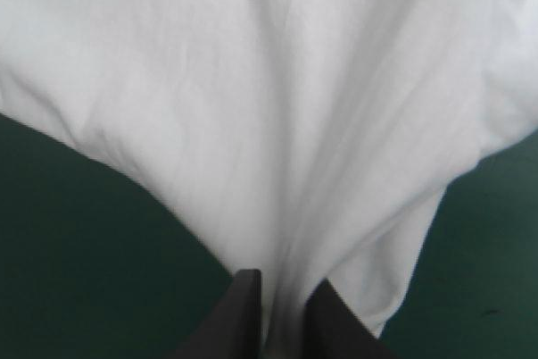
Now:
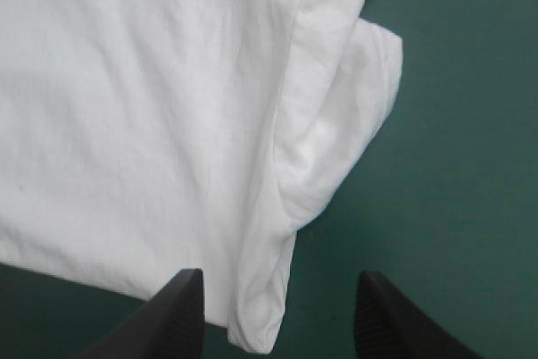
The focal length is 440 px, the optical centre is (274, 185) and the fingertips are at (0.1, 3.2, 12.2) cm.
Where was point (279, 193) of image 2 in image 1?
[484, 79]
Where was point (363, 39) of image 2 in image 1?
out of view
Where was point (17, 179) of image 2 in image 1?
out of view
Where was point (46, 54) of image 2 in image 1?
out of view
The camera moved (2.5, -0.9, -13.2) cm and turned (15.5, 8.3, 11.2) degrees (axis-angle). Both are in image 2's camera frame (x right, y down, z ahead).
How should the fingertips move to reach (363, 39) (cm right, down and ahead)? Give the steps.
In image 1: out of view, so can't triangulate
Estimated depth: about 26.4 cm
Right of the camera = (x - centre x) * depth / focal length = (363 - 274) * 26.4 / 440 = 5.3 cm
Down from the camera = (y - centre y) * depth / focal length = (39 - 185) * 26.4 / 440 = -8.8 cm
From the fingertips = (right, down, depth) - fingertips = (5.3, -8.8, 26.4) - (0.1, 3.2, 12.2) = (5.2, -12.0, 14.2) cm
Would closing now pinch that exact spot? no
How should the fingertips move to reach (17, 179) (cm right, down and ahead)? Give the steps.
In image 1: out of view, so can't triangulate
Estimated depth: about 29.3 cm
Right of the camera: about -16.9 cm
Down from the camera: about -0.4 cm
From the fingertips = (right, down, depth) - fingertips = (-16.9, -0.4, 29.3) - (0.1, 3.2, 12.2) = (-17.0, -3.6, 17.1) cm
Would closing now pinch that exact spot? no
